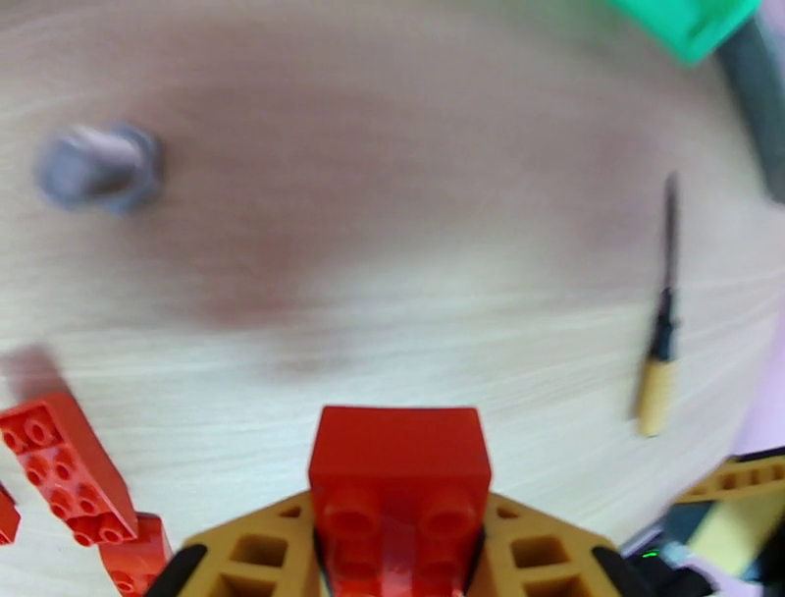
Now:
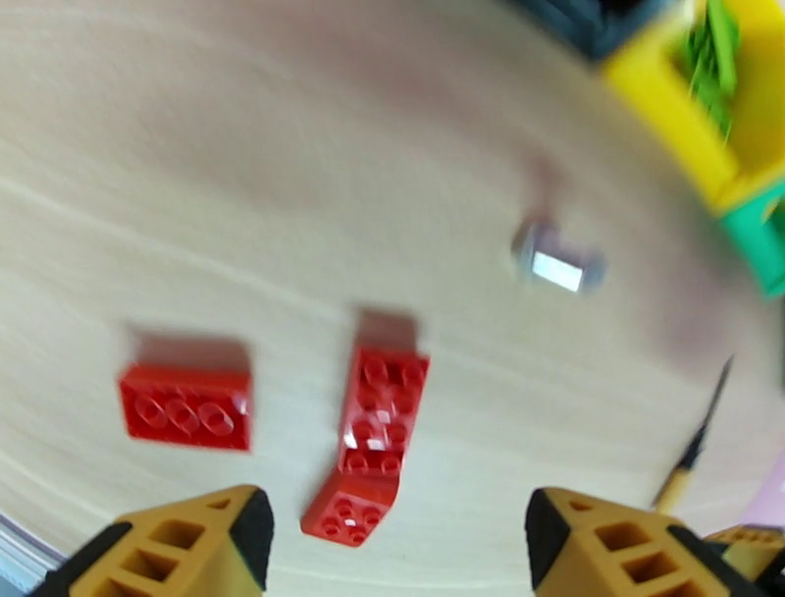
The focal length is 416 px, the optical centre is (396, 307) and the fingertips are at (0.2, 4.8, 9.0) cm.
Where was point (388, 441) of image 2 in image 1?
[92, 505]
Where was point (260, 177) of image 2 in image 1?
out of view
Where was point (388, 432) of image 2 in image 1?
[82, 496]
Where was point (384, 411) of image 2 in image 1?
[57, 477]
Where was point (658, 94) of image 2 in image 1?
out of view
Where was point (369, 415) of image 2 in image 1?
[48, 486]
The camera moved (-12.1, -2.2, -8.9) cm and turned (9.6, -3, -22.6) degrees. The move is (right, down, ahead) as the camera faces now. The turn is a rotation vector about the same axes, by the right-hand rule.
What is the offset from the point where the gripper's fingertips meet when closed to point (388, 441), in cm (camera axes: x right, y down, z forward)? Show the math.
In image 1: (92, 505)
Lens distortion: too large to triangulate
Estimated depth ≈ 18.0 cm
Right of the camera ≈ -0.3 cm
Down from the camera ≈ 6.0 cm
From the fingertips = (right, down, depth) - fingertips = (-0.3, 6.0, 18.0) - (0.2, 4.8, 9.0) = (-0.5, 1.2, 9.0) cm
If I closed now, would that point be between the fingertips? no
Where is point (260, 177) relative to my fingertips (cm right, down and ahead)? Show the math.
In image 1: out of view, so can't triangulate
Estimated depth ≈ 15.9 cm
Right of the camera ≈ -5.6 cm
Down from the camera ≈ -5.4 cm
From the fingertips = (right, down, depth) - fingertips = (-5.6, -5.4, 15.9) - (0.2, 4.8, 9.0) = (-5.8, -10.2, 6.9) cm
If I closed now, would that point be between the fingertips? no
